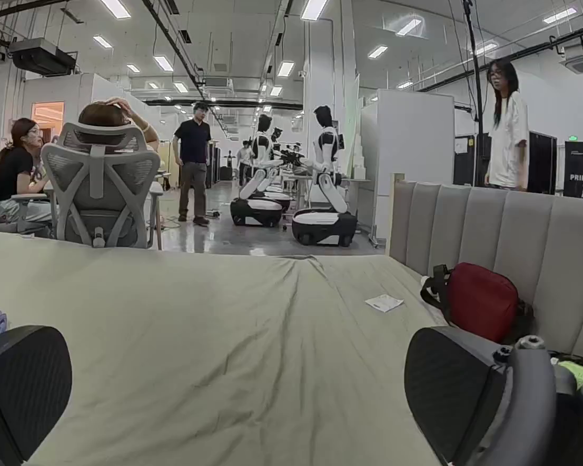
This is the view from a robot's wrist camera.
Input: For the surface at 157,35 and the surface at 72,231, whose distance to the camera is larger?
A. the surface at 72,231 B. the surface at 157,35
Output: B.
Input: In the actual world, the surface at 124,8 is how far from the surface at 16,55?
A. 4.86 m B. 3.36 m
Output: B.
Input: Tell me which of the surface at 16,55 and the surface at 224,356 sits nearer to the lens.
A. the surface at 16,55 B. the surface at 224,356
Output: B.
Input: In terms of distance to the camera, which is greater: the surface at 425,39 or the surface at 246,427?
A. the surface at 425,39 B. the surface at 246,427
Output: A.
